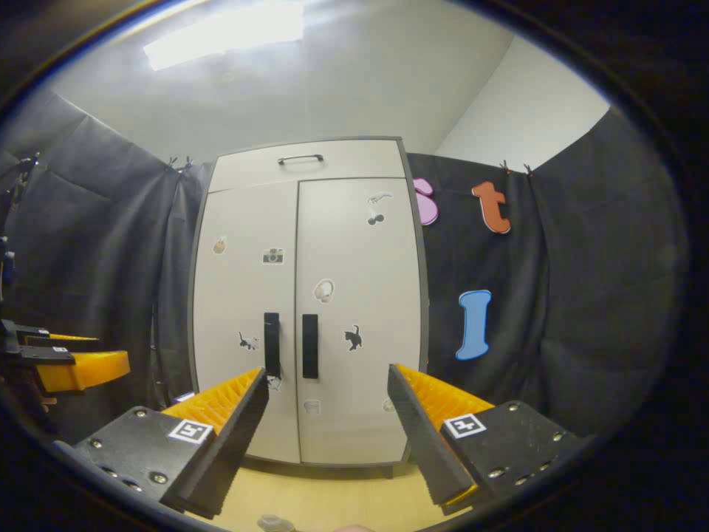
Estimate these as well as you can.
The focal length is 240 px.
> Can you see whether the surface at [481, 169] or the surface at [294, 117] is farther from the camera?
the surface at [294, 117]
> Can you see whether the surface at [504, 380] or the surface at [193, 349] is farther from the camera?
the surface at [504, 380]
> Can you see whether the surface at [283, 169] or the cabinet at pixel [307, 295] is farther from the camera?
the surface at [283, 169]
> Could you estimate how far the surface at [378, 386] is from the camera in centimetres? Round it.
approximately 40 centimetres
> If you stretched a string from the cabinet at pixel [307, 295] straight to the surface at [193, 349], how long would it be in centimetres? Round it.
approximately 29 centimetres
